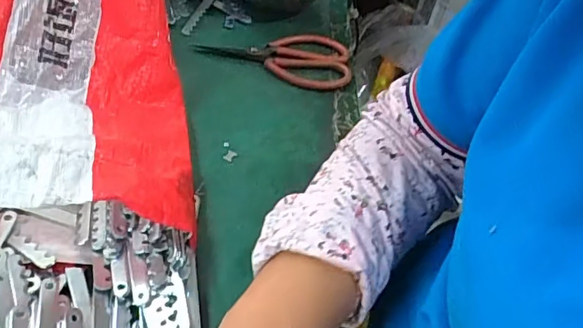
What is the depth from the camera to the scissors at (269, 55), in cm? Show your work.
Opposite edges: (194, 49), (349, 49)
Real size across the view ≈ 18.7 cm
Apparent size = 349 - 194 = 155 px
Focal length ≈ 510 px
Depth = focal length * real size / apparent size = 510 * 18.7 / 155 = 61.5 cm
